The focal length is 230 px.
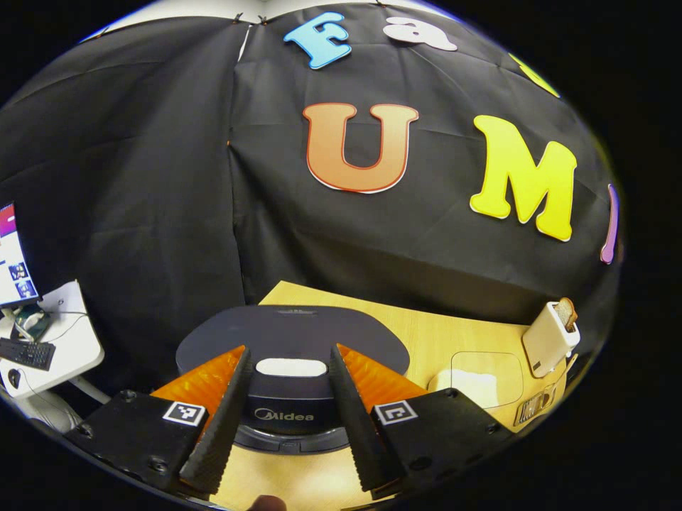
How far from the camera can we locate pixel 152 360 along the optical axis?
622 millimetres

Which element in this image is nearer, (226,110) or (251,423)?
(251,423)

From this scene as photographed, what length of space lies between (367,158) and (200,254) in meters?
0.651

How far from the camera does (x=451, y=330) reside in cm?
55.6

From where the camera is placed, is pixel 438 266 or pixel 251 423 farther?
pixel 438 266

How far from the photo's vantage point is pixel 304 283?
2.460 ft

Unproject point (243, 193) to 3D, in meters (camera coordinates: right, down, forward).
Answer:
(-0.327, -0.247, 0.692)

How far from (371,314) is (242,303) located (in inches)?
22.33

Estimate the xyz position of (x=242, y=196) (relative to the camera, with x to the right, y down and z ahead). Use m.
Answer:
(-0.331, -0.234, 0.697)

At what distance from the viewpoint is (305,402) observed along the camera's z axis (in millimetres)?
98

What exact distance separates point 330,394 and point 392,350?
76 millimetres

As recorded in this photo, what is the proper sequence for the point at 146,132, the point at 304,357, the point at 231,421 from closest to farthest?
1. the point at 231,421
2. the point at 304,357
3. the point at 146,132

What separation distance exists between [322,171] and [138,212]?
23.37 inches

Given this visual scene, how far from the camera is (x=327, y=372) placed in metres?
0.128

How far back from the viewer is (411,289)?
63.4cm

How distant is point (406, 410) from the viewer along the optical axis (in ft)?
0.210

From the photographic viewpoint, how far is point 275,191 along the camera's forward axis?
2.112ft
